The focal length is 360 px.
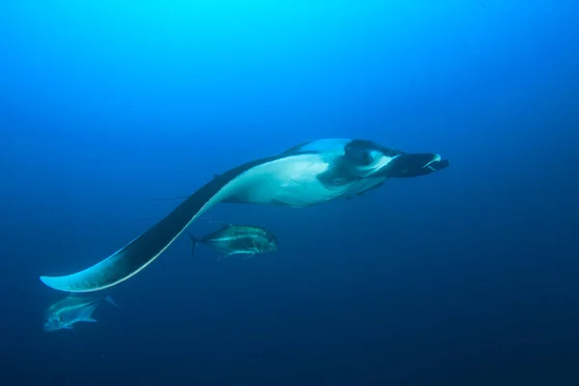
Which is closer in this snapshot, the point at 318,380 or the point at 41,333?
the point at 318,380

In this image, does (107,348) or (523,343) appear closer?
(523,343)

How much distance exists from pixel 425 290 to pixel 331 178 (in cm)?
938

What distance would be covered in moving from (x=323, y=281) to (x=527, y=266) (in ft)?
21.0

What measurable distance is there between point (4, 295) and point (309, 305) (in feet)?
37.5

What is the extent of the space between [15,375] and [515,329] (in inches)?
487

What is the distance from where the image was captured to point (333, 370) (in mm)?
7969

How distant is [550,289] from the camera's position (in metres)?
9.87

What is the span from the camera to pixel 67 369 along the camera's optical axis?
9.30m

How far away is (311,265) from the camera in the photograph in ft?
42.9

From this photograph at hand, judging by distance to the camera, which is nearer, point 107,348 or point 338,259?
point 107,348

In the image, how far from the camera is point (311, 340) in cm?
905

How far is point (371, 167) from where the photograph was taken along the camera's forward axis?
2.51 m

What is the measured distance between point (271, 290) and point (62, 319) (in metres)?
7.45

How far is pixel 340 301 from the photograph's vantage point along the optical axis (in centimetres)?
1060

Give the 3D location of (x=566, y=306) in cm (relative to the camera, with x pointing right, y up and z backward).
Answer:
(690, -282, -890)

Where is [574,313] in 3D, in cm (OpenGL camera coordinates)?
(683, -288, -857)

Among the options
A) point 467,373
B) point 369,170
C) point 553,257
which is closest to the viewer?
point 369,170

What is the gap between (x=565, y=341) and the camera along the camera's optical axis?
7691 mm

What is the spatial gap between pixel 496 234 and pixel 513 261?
252 cm

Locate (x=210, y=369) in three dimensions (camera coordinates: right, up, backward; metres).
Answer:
(-1.92, -4.29, -8.73)

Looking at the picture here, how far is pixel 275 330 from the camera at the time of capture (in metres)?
9.89

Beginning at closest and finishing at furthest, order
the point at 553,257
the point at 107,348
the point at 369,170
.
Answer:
the point at 369,170 → the point at 107,348 → the point at 553,257
